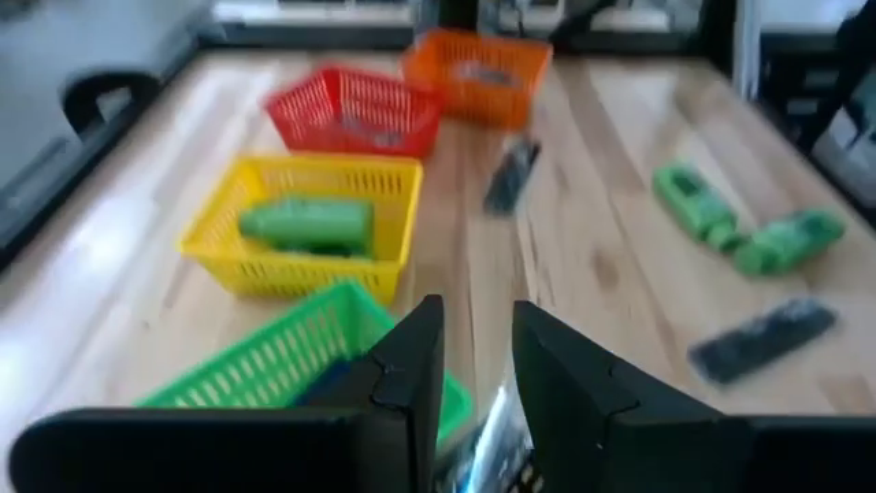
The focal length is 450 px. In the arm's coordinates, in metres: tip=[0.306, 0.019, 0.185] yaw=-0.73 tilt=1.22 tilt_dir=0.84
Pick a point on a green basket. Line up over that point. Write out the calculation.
Green basket: at (260, 374)
Spot straight below the gripper: below the picture
Offset right in the picture ≈ -0.128 m
Offset up in the picture ≈ 0.097 m
Picture right, in the arm's axes = (cos(yaw), sin(yaw)) = (cos(-0.73), sin(-0.73)) = (0.745, -0.667)
Picture up, in the arm's axes = (-sin(yaw), cos(yaw)) = (0.667, 0.745)
Move = offset right × picture right + offset up × picture up = -0.128 × (0.745, -0.667) + 0.097 × (0.667, 0.745) = (-0.031, 0.158) m
Goal = tip + move = (0.306, 0.019) + (-0.031, 0.158) = (0.275, 0.177) m
Distance to move = √((-0.031)² + 0.158²) = 0.161 m
Lined up before moving (within 0.02 m)? 0.161 ≥ 0.02, so no
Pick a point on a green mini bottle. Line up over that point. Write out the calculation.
Green mini bottle: at (798, 237)
Spot straight below the gripper: below the picture
Offset right in the picture ≈ 0.314 m
Offset up in the picture ≈ 0.243 m
Picture right, in the arm's axes = (cos(yaw), sin(yaw)) = (cos(-0.73), sin(-0.73)) = (0.745, -0.667)
Picture up, in the arm's axes = (-sin(yaw), cos(yaw)) = (0.667, 0.745)
Move = offset right × picture right + offset up × picture up = 0.314 × (0.745, -0.667) + 0.243 × (0.667, 0.745) = (0.396, -0.028) m
Goal = tip + move = (0.306, 0.019) + (0.396, -0.028) = (0.702, -0.009) m
Distance to move = √(0.396² + (-0.028)²) = 0.397 m
Lined up before moving (within 0.02 m)? 0.397 ≥ 0.02, so no
